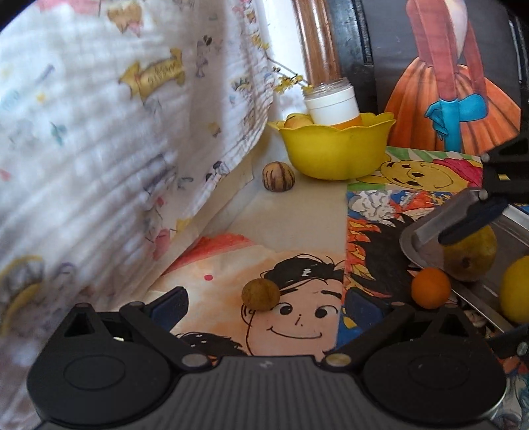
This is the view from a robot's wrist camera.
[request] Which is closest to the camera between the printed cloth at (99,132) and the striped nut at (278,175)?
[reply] Pretty sure it's the printed cloth.
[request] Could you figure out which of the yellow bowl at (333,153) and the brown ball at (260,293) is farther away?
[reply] The yellow bowl is further away.
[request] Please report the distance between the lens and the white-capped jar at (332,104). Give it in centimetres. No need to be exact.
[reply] About 32 centimetres.
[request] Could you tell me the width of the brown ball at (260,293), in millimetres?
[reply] Just about 30 millimetres.
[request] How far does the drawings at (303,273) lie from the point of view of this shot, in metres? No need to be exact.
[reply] I'd say 0.22 metres.
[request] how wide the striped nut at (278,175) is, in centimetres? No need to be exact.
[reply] I'd put it at 5 centimetres.
